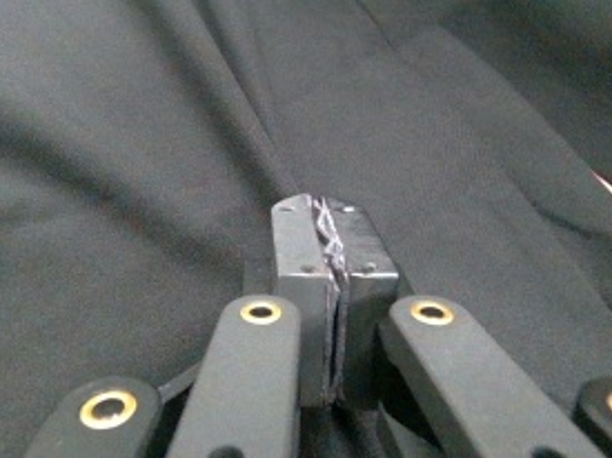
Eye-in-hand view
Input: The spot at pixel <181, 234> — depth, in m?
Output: 0.154 meters
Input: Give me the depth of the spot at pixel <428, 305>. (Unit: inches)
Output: 3.1 inches
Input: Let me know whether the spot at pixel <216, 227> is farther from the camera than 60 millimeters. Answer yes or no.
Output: yes
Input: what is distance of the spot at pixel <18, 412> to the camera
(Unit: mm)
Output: 104 millimeters
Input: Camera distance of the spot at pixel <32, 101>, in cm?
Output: 15.8 centimeters
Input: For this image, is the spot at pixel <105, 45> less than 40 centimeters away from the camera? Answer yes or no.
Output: yes
